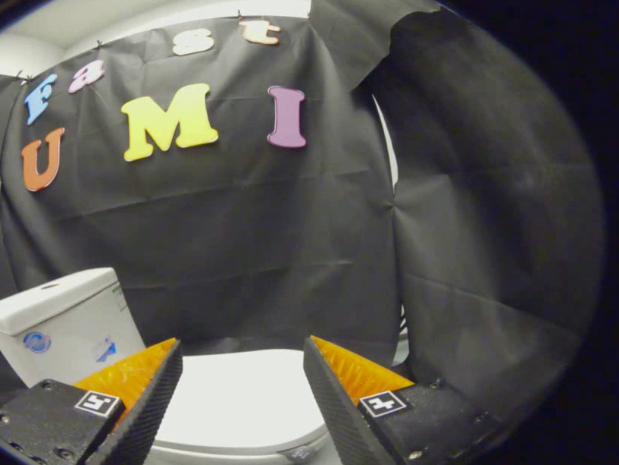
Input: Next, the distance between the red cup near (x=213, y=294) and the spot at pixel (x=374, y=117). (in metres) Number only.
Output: Not in view.
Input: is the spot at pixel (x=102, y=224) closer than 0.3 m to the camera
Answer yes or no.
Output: No.
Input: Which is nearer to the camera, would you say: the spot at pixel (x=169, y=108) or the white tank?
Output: white tank
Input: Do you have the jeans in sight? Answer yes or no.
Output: No.
